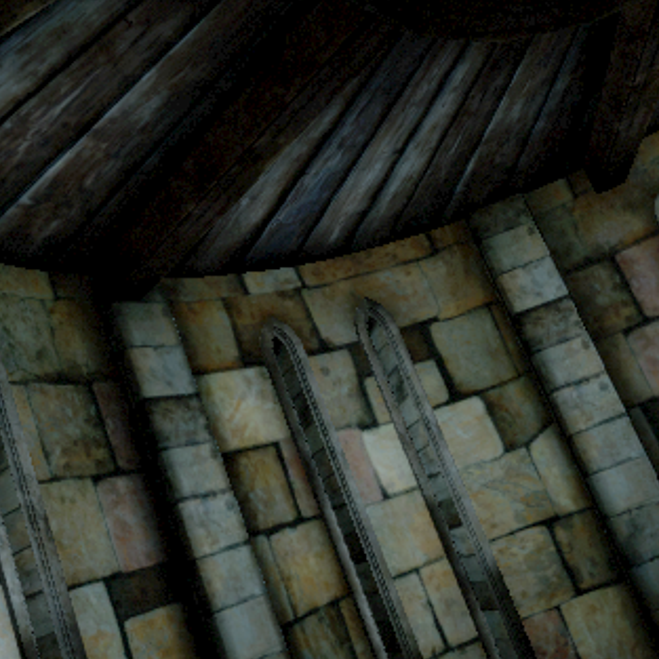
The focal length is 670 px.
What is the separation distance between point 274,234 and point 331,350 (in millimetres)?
1078

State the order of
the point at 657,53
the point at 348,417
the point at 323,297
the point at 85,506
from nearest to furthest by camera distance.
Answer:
the point at 85,506 → the point at 657,53 → the point at 348,417 → the point at 323,297

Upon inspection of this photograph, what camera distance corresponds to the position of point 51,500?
3587mm

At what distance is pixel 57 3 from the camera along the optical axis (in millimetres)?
2819

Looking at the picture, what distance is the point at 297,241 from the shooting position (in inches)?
218

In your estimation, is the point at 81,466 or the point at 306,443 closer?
the point at 81,466

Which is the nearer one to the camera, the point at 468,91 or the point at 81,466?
the point at 81,466

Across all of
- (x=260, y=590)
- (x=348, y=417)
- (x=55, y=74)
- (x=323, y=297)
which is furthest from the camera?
(x=323, y=297)

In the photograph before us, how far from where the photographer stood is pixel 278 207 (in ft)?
16.2

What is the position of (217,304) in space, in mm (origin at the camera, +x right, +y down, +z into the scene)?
(-902, -181, 5382)

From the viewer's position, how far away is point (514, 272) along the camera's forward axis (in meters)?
6.18

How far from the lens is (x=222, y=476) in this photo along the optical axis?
448 centimetres

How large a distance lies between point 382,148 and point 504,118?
93cm

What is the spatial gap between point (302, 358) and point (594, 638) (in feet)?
10.5

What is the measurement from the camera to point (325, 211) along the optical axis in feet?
17.3

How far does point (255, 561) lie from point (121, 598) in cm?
100

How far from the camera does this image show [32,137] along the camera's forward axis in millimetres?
3374

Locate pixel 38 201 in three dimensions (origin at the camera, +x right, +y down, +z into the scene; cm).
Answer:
(-165, -71, 380)

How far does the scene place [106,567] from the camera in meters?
3.65

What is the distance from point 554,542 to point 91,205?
4318mm

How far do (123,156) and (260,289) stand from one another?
2.06 meters

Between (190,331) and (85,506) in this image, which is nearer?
(85,506)

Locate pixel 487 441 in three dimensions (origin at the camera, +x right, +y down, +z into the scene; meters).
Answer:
(1.30, 0.96, 5.72)
